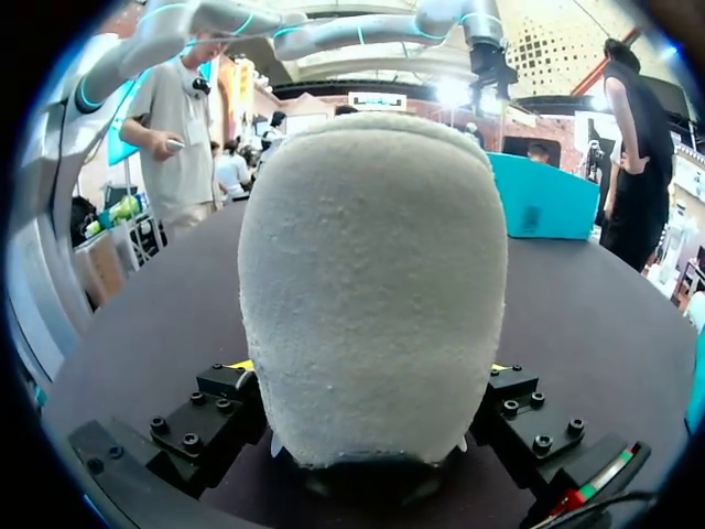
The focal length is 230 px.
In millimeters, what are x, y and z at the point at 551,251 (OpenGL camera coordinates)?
(305, 32, -299)

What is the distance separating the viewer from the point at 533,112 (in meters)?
3.582

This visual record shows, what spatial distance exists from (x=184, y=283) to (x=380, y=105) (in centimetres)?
607.2

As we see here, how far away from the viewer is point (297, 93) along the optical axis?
437.6 centimetres

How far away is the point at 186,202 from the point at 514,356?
92.5 cm

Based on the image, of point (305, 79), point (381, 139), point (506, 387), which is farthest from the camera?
point (305, 79)

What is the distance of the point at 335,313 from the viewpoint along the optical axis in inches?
1.74

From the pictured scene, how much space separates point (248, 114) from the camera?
340.5 centimetres

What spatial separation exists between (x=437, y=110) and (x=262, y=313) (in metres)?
6.331

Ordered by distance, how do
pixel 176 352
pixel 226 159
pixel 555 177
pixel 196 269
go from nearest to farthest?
pixel 176 352, pixel 196 269, pixel 555 177, pixel 226 159

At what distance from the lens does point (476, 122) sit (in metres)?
4.449

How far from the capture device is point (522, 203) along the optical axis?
12.32 inches

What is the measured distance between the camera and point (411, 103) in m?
4.601

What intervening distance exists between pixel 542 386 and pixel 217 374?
0.180 meters

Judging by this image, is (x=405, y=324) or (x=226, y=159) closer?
(x=405, y=324)

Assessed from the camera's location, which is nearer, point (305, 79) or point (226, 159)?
point (226, 159)

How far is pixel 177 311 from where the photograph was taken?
0.171 m

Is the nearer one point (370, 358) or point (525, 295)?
point (370, 358)

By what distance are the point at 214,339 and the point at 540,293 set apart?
0.311m

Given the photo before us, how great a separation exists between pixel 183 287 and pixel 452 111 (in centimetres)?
632.5

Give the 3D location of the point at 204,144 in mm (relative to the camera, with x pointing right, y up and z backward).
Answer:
(-642, 494, -638)

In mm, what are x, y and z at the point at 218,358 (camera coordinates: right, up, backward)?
(-106, -62, -131)

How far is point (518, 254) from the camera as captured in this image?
0.286 metres
